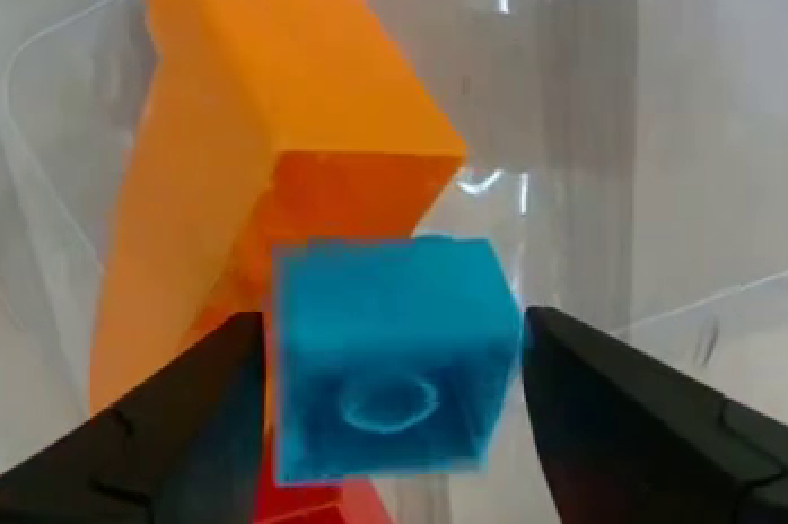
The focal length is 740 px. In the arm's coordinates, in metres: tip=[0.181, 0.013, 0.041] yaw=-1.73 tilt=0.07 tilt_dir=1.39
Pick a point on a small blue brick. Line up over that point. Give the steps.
Small blue brick: pixel (394, 391)
Spot straight below the gripper: (412, 350)
Error right in the picture: about -0.003 m
Error up in the picture: about 0.004 m
Picture right, in the arm's axes = (cos(yaw), sin(yaw)) = (cos(-1.73), sin(-1.73)) = (-0.159, -0.987)
Picture up, in the arm's axes = (-sin(yaw), cos(yaw)) = (0.987, -0.159)
Move = error right * picture right + error up * picture up = -0.003 * (-0.159, -0.987) + 0.004 * (0.987, -0.159) = (0.004, 0.002) m
Goal = tip + move = (0.181, 0.013) + (0.004, 0.002) = (0.185, 0.015) m
Distance to move = sqrt(0.004^2 + 0.002^2) = 0.004 m
Lined up already (within 0.02 m)? 0.004 < 0.02, so yes
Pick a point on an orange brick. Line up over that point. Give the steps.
Orange brick: pixel (278, 143)
Spot straight below the gripper: (412, 350)
Error right in the picture: about -0.017 m
Error up in the picture: about 0.033 m
Picture right, in the arm's axes = (cos(yaw), sin(yaw)) = (cos(-1.73), sin(-1.73)) = (-0.159, -0.987)
Picture up, in the arm's axes = (-sin(yaw), cos(yaw)) = (0.987, -0.159)
Move = error right * picture right + error up * picture up = -0.017 * (-0.159, -0.987) + 0.033 * (0.987, -0.159) = (0.035, 0.012) m
Goal = tip + move = (0.181, 0.013) + (0.035, 0.012) = (0.216, 0.025) m
Distance to move = sqrt(0.035^2 + 0.012^2) = 0.037 m
Lined up already (within 0.02 m)? 0.037 >= 0.02, so no
